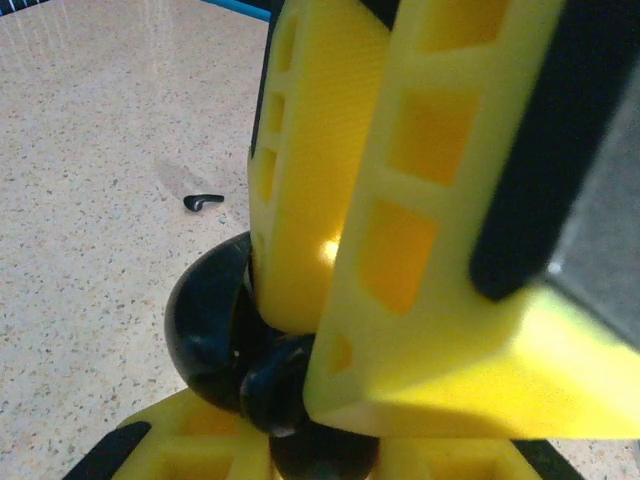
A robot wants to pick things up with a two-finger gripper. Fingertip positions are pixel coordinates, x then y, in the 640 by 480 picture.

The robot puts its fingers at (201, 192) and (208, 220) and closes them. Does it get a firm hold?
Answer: Yes

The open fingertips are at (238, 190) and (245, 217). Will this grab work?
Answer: No

